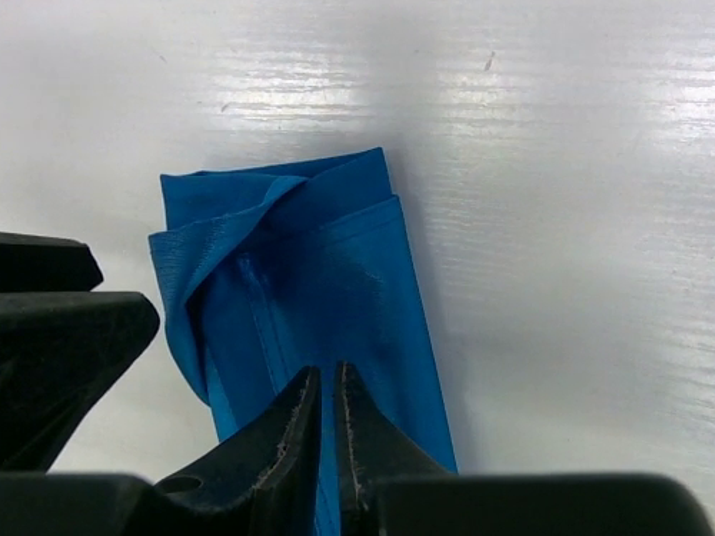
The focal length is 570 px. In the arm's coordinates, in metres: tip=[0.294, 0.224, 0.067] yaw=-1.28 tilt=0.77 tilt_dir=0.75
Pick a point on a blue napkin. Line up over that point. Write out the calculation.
Blue napkin: pixel (285, 273)
Where the gripper would land: (364, 351)
Error right in the image ≈ -0.025 m
Error up in the image ≈ 0.024 m
Image right, in the arm's axes = (cos(yaw), sin(yaw)) = (cos(-1.28), sin(-1.28)) = (0.287, -0.958)
Image up, in the arm's axes = (-sin(yaw), cos(yaw)) = (0.958, 0.287)
Move = error right × image right + error up × image up = -0.025 × (0.287, -0.958) + 0.024 × (0.958, 0.287) = (0.016, 0.031) m
Goal = tip + move = (0.294, 0.224) + (0.016, 0.031) = (0.310, 0.255) m
Length of the move = √(0.016² + 0.031²) = 0.035 m
Already lined up (within 0.02 m)? 0.035 ≥ 0.02, so no
